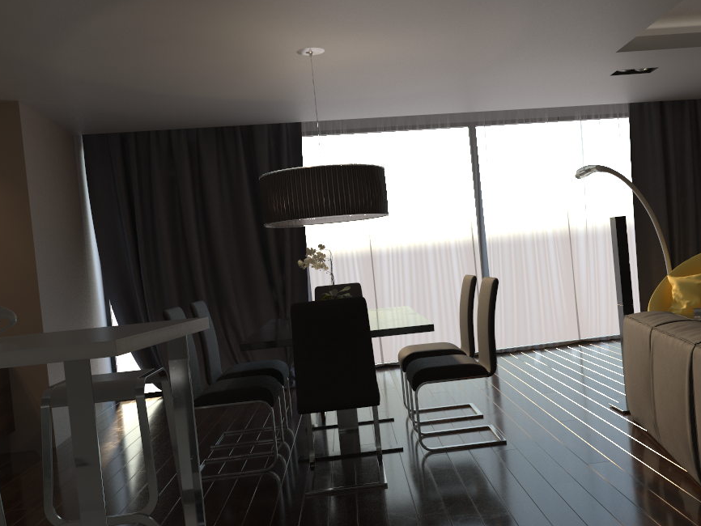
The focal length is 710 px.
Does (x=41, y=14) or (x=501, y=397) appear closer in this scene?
(x=41, y=14)

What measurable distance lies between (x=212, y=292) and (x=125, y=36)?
333cm

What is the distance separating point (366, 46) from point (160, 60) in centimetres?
129

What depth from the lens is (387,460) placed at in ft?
13.1

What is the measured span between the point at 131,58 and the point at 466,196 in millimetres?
3938

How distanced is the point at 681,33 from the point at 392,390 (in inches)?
143

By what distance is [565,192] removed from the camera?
758 cm

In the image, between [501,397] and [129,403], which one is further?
[129,403]

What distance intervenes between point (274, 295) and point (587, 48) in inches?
150

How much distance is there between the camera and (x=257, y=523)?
3.26 meters

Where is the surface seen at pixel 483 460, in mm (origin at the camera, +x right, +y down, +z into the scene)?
(721, 1070, 3799)

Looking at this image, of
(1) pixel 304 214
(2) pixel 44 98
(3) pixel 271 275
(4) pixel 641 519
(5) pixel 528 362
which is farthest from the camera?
(3) pixel 271 275

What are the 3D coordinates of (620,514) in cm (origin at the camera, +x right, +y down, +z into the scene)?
(111, 104, 283)

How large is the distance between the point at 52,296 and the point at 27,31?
231 centimetres

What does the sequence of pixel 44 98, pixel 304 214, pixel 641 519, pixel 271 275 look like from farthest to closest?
pixel 271 275, pixel 44 98, pixel 304 214, pixel 641 519

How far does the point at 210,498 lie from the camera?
12.1 feet

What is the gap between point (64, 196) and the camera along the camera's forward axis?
6194mm

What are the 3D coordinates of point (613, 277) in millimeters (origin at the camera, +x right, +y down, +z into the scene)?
(2902, 165, 7646)

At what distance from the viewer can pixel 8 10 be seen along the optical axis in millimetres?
3616

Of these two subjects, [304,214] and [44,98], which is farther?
[44,98]

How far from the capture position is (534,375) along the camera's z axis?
6.09 metres

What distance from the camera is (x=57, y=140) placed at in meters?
6.16

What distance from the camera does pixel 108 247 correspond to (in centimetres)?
699
